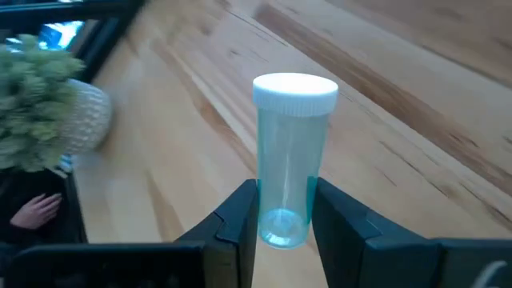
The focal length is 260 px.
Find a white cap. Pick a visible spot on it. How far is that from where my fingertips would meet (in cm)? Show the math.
Where the fingertips would meet: at (286, 188), depth ≈ 10.9 cm
White cap: at (294, 94), depth ≈ 7.4 cm
Forward = object depth - fingertip depth = 7.4 - 10.9 = -3.5 cm
Right of the fingertips ≈ -0.1 cm
Down from the fingertips ≈ -3.3 cm
Distance = √(forward² + right² + down²) = √((-3.5)² + (-0.1)² + (-3.3)²) = 4.8 cm
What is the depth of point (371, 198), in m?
0.155
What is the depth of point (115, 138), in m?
0.331
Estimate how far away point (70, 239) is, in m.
0.326
